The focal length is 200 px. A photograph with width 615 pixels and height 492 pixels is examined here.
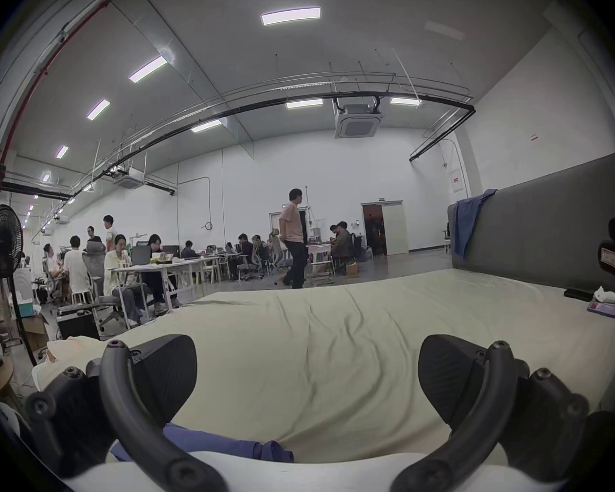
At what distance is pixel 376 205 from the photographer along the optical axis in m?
7.070

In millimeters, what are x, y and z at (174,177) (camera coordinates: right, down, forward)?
(-6342, -3209, 7556)

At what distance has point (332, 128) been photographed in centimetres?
704.2

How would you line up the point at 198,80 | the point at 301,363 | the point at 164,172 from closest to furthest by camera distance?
the point at 301,363 < the point at 198,80 < the point at 164,172

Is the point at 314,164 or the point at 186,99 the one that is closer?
the point at 186,99

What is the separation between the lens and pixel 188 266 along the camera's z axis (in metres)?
1.691

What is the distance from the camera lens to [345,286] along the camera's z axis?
1.345m

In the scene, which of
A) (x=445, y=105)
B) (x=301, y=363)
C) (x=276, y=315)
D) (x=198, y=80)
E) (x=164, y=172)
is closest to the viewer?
(x=301, y=363)

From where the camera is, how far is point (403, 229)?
22.984 ft

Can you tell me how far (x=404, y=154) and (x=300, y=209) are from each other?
488.8 cm

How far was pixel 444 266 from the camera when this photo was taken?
145.10 inches

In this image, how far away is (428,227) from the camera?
689.5cm

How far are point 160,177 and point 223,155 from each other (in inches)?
147.32

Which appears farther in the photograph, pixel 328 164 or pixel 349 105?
pixel 328 164

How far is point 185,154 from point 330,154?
6384 mm

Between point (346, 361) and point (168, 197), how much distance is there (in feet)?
33.066

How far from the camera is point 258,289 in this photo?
12.692ft

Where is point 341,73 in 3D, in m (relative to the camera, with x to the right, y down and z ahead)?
(0.903, -4.458, 3.743)

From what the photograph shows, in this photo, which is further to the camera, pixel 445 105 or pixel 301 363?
pixel 445 105

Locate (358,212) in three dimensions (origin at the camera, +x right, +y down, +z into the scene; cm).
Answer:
(189.5, -126.2, 710.5)

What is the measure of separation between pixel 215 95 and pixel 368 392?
6160 millimetres

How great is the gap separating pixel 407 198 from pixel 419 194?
616mm

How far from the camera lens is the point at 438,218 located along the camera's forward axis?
22.418 feet
